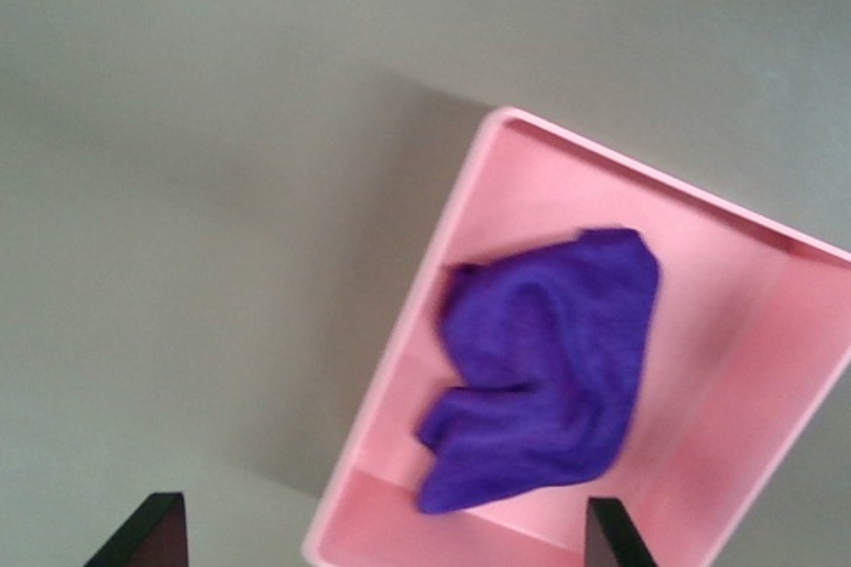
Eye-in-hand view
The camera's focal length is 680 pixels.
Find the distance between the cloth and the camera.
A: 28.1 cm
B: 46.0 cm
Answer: B
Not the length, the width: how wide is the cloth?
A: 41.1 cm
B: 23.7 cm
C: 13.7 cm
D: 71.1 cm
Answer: C
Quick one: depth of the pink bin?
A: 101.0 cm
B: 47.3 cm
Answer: B
